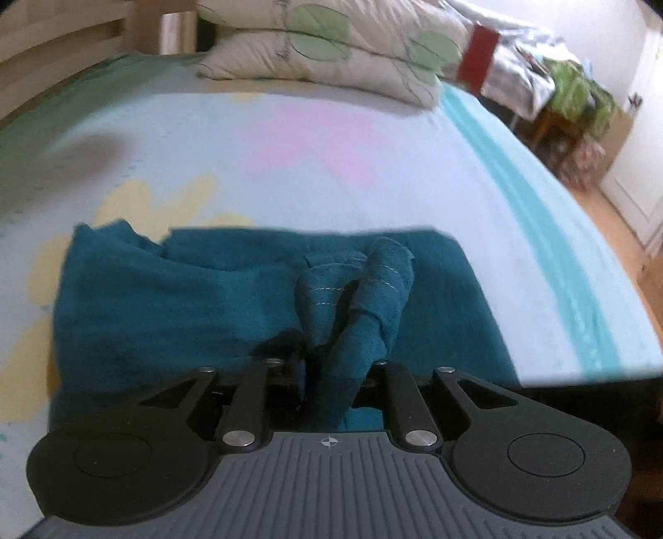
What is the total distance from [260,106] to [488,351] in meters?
0.506

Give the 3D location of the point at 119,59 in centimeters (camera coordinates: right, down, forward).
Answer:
(-72.0, -73.6, 67.9)

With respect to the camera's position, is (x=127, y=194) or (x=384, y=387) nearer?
(x=384, y=387)

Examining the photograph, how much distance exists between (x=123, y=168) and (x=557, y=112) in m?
1.791

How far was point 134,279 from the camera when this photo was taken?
169 mm

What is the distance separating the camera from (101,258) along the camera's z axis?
16.7 cm

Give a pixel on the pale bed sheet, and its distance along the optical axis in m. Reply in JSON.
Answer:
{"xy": [290, 166], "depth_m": 0.352}

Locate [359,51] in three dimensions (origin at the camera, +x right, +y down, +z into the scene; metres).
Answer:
(0.066, -0.471, 0.530)

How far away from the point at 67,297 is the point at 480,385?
22.5 centimetres

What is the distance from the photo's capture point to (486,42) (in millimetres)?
744

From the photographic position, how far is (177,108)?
0.450 meters

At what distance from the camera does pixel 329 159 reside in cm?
37.5

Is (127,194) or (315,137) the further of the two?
(315,137)

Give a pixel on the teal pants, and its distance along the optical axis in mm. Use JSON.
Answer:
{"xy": [187, 299], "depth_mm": 175}

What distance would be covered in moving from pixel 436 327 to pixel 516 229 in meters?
0.233

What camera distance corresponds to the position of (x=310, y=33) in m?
0.506

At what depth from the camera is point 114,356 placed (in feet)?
0.461

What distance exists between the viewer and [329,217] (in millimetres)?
296

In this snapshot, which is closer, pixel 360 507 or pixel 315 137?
pixel 360 507
